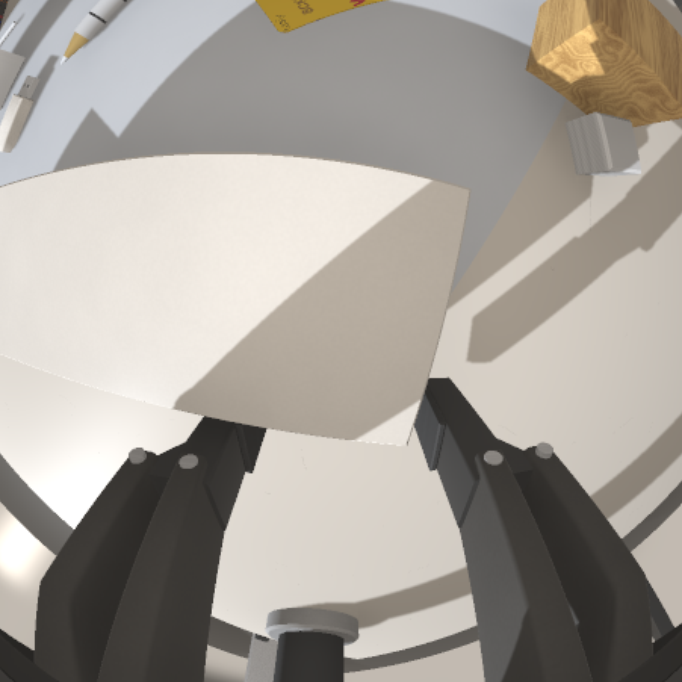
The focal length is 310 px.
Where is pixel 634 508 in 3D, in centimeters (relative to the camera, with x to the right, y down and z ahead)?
(28.8, 16.4, 17.4)

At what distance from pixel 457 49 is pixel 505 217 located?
2.76 inches

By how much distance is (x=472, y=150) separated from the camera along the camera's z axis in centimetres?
8.9

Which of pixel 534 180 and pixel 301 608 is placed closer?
pixel 534 180

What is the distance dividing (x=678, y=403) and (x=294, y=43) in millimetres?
317

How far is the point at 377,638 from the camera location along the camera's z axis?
0.243 meters

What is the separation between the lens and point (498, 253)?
0.102 metres

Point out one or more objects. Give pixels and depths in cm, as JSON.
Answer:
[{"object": "block", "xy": [232, 285], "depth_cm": 5.5}]

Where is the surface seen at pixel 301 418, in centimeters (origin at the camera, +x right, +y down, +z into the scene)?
(-0.8, 1.7, 6.5)

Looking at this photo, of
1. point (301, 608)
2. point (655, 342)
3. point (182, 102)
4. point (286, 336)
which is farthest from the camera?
point (301, 608)

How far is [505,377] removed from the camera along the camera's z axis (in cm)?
12.0

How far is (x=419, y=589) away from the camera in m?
0.187

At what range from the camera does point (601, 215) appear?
9.4cm

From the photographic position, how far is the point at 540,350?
11.6 cm

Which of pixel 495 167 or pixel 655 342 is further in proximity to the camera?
pixel 655 342

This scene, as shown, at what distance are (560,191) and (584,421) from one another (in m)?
0.120

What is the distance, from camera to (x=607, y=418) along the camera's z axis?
0.428 ft

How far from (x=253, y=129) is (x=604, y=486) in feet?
0.971
